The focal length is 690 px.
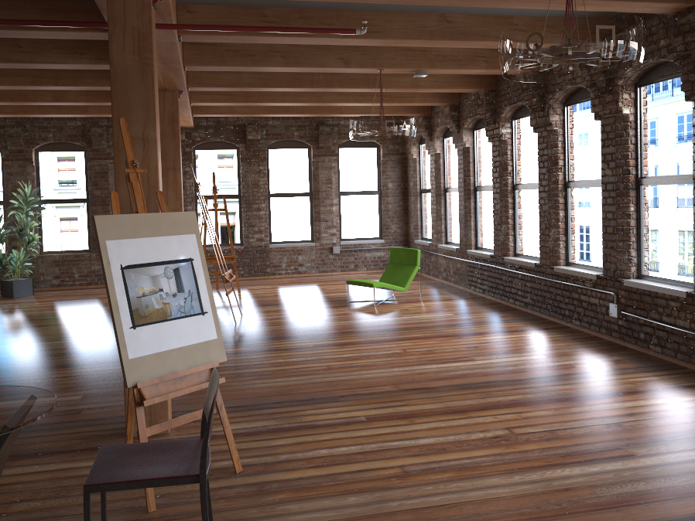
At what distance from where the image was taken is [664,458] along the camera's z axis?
4.13 m

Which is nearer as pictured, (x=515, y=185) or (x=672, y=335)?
(x=672, y=335)

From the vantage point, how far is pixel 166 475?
7.71 feet

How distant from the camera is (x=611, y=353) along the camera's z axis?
677cm

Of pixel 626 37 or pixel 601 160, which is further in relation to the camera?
pixel 601 160

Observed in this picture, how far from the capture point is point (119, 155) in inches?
184

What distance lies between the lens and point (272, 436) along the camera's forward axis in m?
4.79

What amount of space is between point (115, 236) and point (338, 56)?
4.71 meters

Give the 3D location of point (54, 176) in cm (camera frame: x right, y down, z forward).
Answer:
(-568, -164, 1341)

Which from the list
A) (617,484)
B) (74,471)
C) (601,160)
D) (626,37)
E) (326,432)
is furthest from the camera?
(601,160)

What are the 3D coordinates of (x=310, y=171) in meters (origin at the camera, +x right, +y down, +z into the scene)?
(-0.77, -1.86, 14.35)

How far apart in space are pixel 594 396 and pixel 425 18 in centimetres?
378

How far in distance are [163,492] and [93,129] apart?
10.6 m

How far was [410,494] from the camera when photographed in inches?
149

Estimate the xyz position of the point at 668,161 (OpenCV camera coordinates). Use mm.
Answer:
(3112, -963, 6525)

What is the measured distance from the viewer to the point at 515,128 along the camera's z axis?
31.9ft

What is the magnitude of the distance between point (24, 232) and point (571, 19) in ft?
38.8

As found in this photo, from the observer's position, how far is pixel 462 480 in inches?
155

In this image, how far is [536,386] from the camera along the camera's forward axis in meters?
5.73

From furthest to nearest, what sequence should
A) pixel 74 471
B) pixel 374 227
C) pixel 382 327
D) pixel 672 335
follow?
pixel 374 227 → pixel 382 327 → pixel 672 335 → pixel 74 471

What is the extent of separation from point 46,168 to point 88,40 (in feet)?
22.4

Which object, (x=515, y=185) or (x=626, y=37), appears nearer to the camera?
(x=626, y=37)

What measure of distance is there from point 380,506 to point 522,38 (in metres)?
2.61
